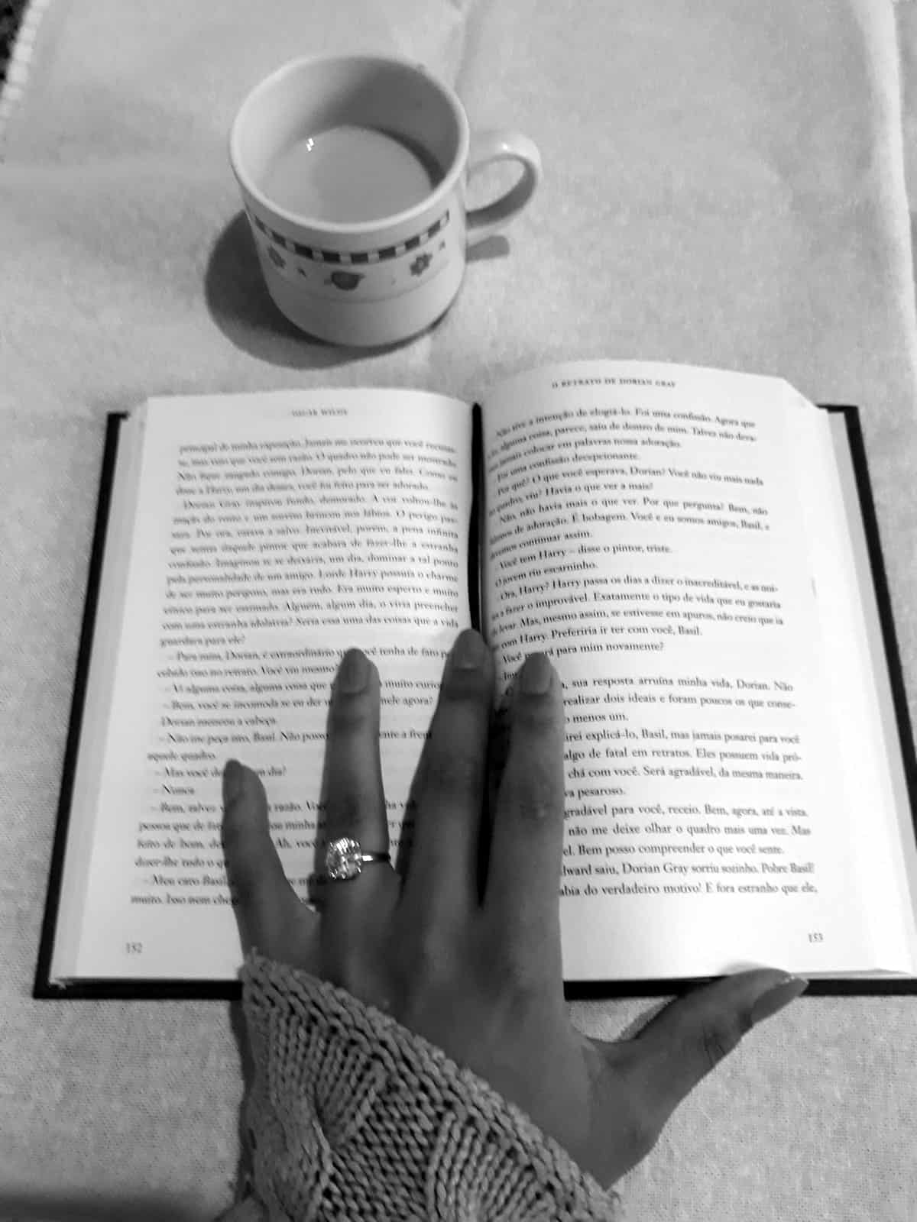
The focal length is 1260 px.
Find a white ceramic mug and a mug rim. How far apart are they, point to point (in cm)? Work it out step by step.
White ceramic mug: at (379, 248), depth: about 40.6 cm
Mug rim: at (376, 221), depth: about 40.1 cm
Difference across the image: about 0.7 cm
Depth difference = 40.6 - 40.1 = 0.5 cm
Straight-line distance = sqrt(difference across the image^2 + depth difference^2) = sqrt(0.7^2 + 0.5^2) = 0.9 cm
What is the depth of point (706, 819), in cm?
39.6
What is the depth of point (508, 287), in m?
0.49
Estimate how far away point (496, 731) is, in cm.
41.1
